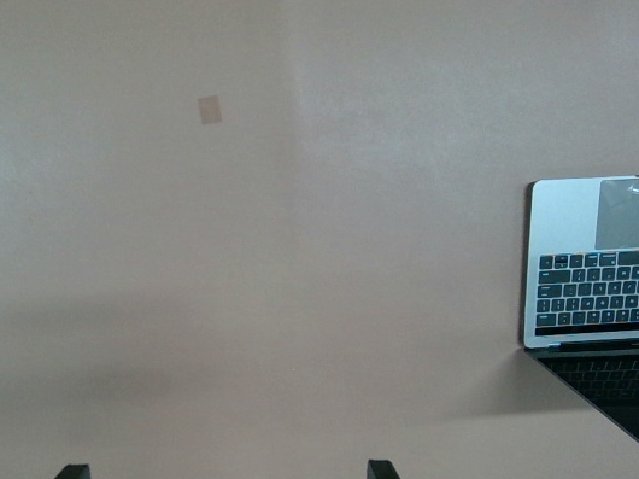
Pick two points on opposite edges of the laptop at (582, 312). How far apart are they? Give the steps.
Actual size ≈ 25.8 cm
Opposite edges: (582, 179), (582, 395)
Size in pixels = 395 - 179 = 216 px
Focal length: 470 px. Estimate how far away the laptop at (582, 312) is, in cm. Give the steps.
Distance = focal length · actual size / size in pixels = 470 · 25.8 / 216 = 56.1 cm
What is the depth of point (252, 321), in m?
0.590
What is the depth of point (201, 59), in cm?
53.2
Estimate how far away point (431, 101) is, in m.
0.544
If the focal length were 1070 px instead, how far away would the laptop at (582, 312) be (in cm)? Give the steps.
Distance = focal length · actual size / size in pixels = 1070 · 25.8 / 216 = 127.8 cm
